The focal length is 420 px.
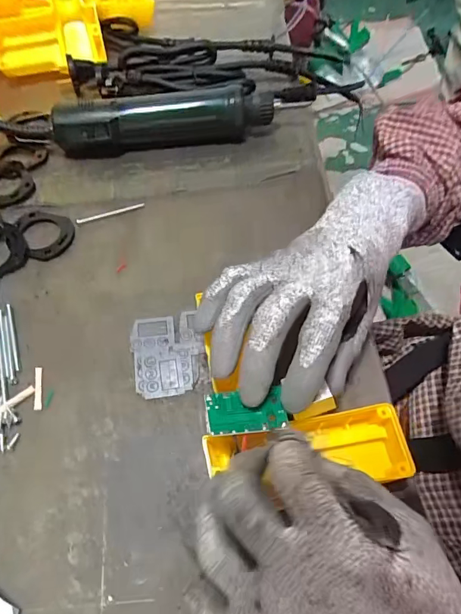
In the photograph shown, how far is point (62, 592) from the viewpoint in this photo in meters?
0.21

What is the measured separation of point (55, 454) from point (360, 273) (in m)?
0.23

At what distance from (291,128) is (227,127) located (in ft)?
0.22

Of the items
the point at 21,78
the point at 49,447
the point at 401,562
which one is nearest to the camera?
the point at 401,562

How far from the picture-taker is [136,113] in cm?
43.4

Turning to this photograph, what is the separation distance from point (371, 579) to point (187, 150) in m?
0.41

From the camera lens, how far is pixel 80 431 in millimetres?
273

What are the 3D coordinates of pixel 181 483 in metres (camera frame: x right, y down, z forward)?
(-0.032, 0.117, 0.255)

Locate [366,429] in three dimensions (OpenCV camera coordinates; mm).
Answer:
(87, 82, 267)

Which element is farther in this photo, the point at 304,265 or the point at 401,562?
the point at 304,265

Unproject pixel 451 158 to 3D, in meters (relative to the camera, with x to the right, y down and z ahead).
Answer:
(0.149, -0.095, 0.322)

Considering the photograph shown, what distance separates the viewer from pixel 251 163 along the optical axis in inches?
17.43

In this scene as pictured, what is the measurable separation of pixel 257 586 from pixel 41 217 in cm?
35.6

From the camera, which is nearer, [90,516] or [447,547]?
[90,516]

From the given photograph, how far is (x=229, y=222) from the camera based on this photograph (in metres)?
0.40

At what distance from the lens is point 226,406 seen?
24.3 cm

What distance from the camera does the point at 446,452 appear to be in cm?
37.5

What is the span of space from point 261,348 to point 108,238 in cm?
21.2

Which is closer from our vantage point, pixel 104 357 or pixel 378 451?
pixel 378 451

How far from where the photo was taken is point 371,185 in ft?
1.04

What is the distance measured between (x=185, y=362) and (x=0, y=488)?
0.15 metres

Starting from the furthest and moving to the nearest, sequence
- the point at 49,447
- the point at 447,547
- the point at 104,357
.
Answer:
the point at 447,547, the point at 104,357, the point at 49,447

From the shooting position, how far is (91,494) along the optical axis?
24.8cm
